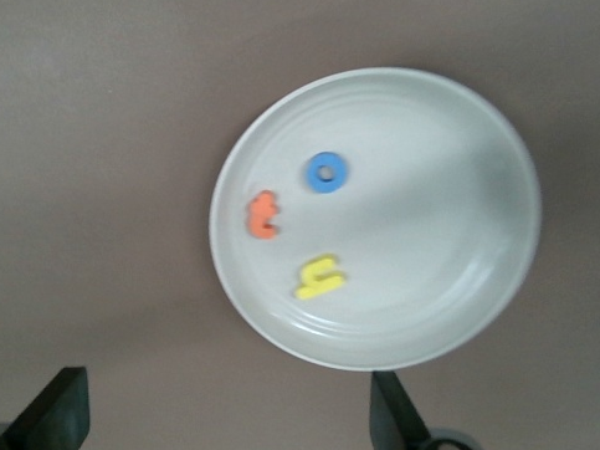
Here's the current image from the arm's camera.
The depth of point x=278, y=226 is 31.7 cm.
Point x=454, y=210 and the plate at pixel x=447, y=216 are 0.6 cm apart.
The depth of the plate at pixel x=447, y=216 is 31.7 cm.
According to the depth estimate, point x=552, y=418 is 38.1 cm from the camera.
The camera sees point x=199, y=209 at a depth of 31.7 cm.
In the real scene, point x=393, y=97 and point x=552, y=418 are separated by 27.7 cm, point to point.
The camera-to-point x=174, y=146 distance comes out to 30.1 cm.
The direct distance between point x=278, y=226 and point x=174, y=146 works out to 8.5 cm.
